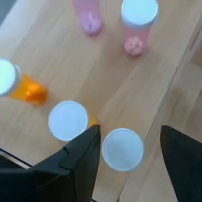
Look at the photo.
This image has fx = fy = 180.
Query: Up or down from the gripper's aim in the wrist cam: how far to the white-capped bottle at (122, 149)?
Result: Down by 10 millimetres.
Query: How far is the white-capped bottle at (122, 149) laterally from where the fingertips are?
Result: Left by 7 millimetres.
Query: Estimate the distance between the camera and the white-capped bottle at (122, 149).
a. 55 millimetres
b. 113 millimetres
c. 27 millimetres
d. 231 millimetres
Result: b
